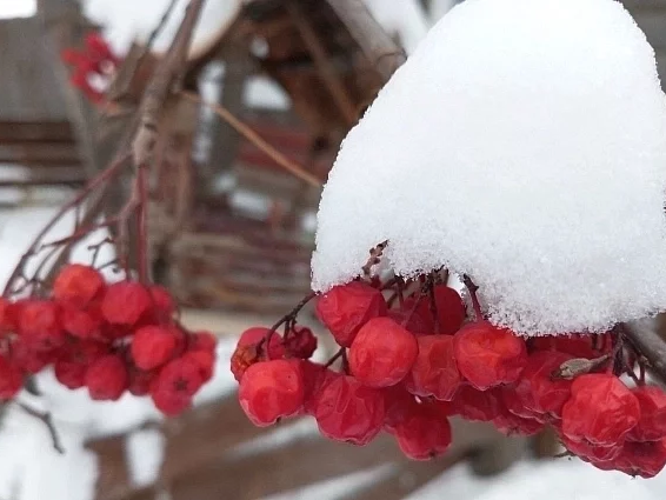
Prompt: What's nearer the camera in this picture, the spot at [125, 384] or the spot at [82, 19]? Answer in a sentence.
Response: In this photo, of the spot at [125, 384] and the spot at [82, 19], the one closer to the camera is the spot at [125, 384].

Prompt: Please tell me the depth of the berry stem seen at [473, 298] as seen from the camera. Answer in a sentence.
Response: The image puts the berry stem seen at [473, 298] at a depth of 12.6 cm.

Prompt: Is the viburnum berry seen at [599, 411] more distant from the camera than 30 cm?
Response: no

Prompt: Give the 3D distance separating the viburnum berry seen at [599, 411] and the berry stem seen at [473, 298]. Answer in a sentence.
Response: The straight-line distance between the viburnum berry seen at [599, 411] and the berry stem seen at [473, 298] is 1.9 cm.

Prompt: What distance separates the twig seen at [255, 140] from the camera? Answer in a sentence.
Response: The camera depth at the twig seen at [255, 140] is 20.6 cm.

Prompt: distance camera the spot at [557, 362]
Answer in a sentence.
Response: The spot at [557, 362] sits 12.6 cm from the camera.

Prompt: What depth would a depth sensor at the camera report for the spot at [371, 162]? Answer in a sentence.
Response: In camera coordinates, the spot at [371, 162] has a depth of 13.1 cm.

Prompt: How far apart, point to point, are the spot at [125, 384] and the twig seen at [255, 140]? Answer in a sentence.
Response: The segment joining the spot at [125, 384] and the twig seen at [255, 140] has a length of 6.0 cm.

